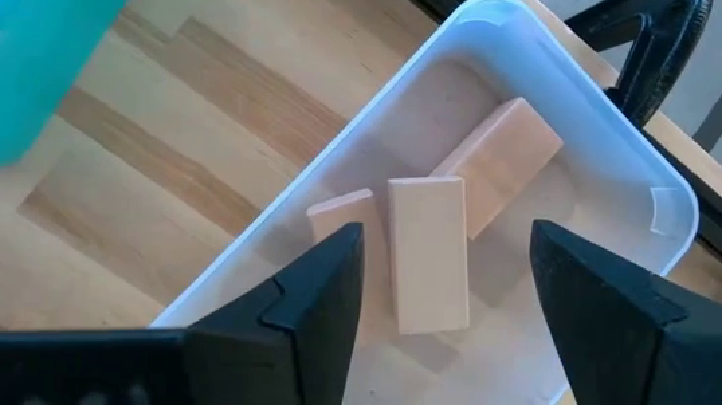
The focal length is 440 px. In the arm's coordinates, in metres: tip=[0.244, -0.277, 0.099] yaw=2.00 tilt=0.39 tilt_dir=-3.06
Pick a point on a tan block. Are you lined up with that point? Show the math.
Tan block: pixel (427, 199)
Spot straight below the gripper: (414, 211)
Gap right in the picture ≈ 0.006 m
Gap up in the picture ≈ 0.005 m
Picture right, in the arm's axes = (cos(yaw), sin(yaw)) = (cos(2.00), sin(2.00)) = (-0.416, 0.909)
Picture up, in the arm's axes = (-sin(yaw), cos(yaw)) = (-0.909, -0.416)
Move = gap right * picture right + gap up * picture up = 0.006 * (-0.416, 0.909) + 0.005 * (-0.909, -0.416) = (-0.007, 0.003) m
Goal = tip + move = (0.244, -0.277) + (-0.007, 0.003) = (0.237, -0.274) m
Distance to move = sqrt((-0.007)^2 + 0.003^2) = 0.008 m
Lined up (within 0.02 m)? 0.008 < 0.02, so yes
